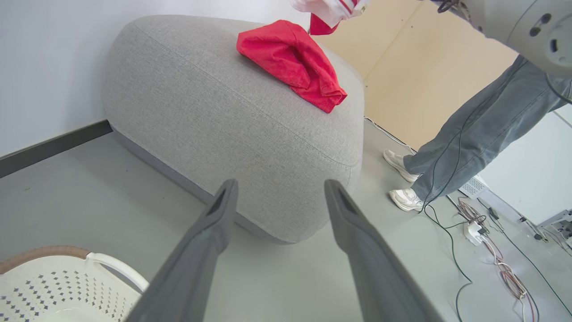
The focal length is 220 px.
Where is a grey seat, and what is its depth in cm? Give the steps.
Pixel: (209, 119)
Edges: (122, 30), (356, 185)
Size in pixels = sqrt((356 - 122)^2 + (185 - 30)^2) = 281 px
Real size: about 50.3 cm
Distance from the camera = focal length * real size / size in pixels = 220 * 50.3 / 281 = 39.4 cm
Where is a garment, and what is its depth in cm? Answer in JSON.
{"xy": [513, 103], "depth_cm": 71.9}
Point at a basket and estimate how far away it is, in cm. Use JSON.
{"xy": [58, 286], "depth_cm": 25.2}
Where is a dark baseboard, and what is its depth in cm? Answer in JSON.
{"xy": [92, 131], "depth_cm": 50.3}
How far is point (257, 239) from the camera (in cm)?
54.2
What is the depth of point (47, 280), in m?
0.242
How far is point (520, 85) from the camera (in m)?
0.697
